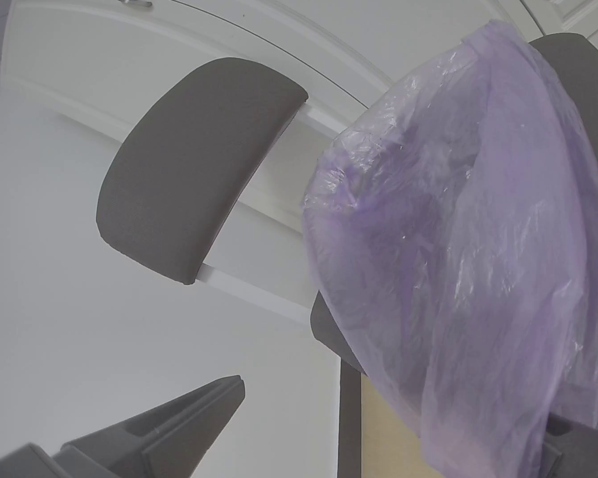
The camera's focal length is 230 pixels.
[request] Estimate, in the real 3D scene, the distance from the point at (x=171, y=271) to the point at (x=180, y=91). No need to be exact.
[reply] Approx. 11 in.
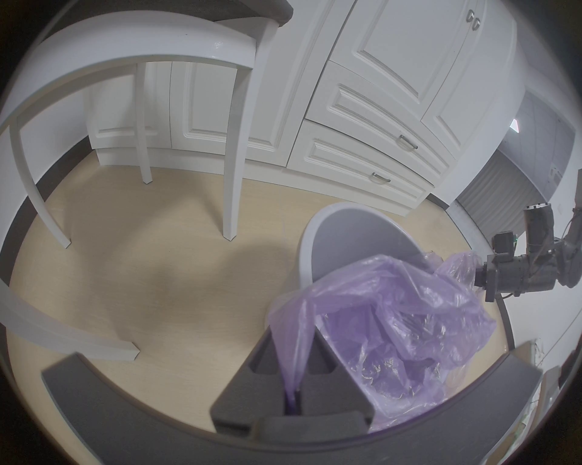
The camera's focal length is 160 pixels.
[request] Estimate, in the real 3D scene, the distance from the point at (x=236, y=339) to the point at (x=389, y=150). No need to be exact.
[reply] Approx. 29 in.
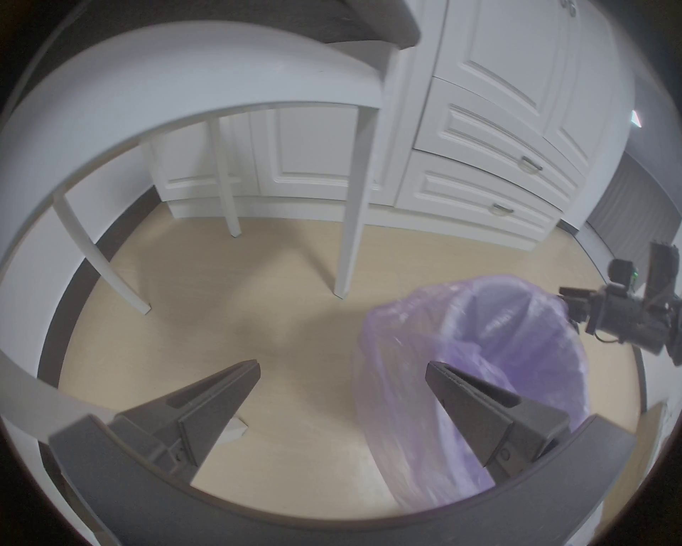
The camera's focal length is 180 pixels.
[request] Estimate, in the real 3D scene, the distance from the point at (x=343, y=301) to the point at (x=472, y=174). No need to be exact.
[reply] Approx. 20 in.
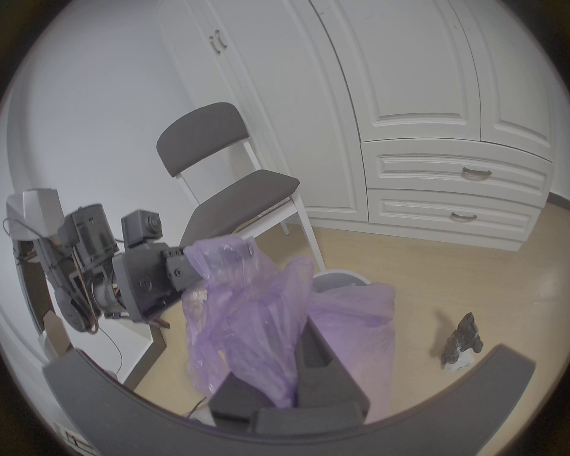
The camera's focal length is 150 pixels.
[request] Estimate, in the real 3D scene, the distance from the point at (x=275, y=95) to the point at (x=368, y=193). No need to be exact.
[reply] Approx. 21 in.
